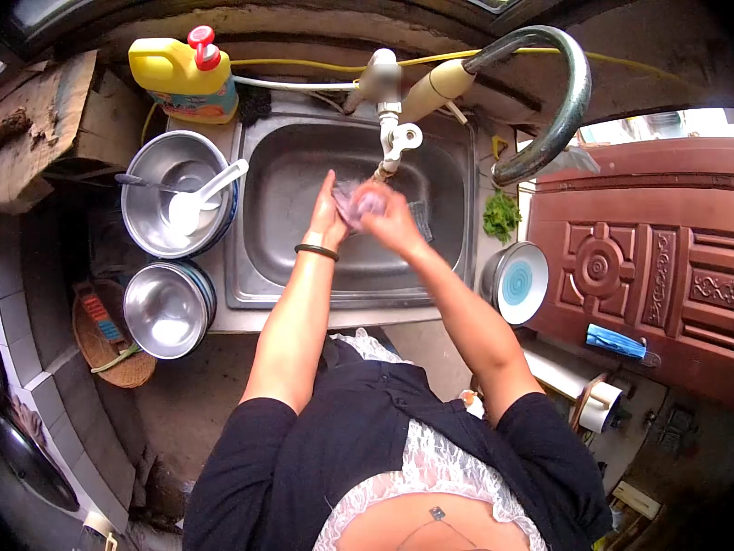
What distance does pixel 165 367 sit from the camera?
103.2 cm

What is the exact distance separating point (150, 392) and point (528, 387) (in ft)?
5.029

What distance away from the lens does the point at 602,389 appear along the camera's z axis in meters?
0.989

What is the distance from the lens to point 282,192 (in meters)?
0.625

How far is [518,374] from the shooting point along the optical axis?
0.319m

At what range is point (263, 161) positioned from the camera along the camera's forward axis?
613mm

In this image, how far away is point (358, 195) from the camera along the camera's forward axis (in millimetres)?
406

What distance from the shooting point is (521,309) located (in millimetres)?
585

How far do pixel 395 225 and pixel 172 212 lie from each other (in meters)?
0.340

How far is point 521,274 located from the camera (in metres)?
0.587

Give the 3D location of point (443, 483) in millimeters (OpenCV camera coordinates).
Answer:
(65, 174, 182)

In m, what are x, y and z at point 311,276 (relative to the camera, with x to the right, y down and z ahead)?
(-0.079, 0.002, 0.402)

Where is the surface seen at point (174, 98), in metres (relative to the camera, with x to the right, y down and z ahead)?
(-0.286, -0.262, 0.283)

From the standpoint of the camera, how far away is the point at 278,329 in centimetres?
35.6

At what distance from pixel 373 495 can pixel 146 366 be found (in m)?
1.060

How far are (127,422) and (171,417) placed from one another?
0.947ft
